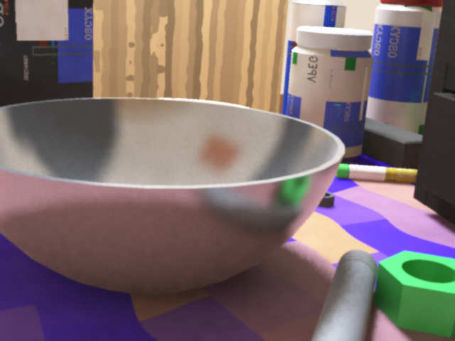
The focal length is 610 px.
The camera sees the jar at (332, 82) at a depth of 50.2 cm.
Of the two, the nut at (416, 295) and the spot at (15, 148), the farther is the spot at (15, 148).
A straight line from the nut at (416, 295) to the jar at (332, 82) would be 27.4 cm long.
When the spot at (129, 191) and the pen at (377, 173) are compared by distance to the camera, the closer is the spot at (129, 191).
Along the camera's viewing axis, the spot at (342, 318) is 23.0 cm out.
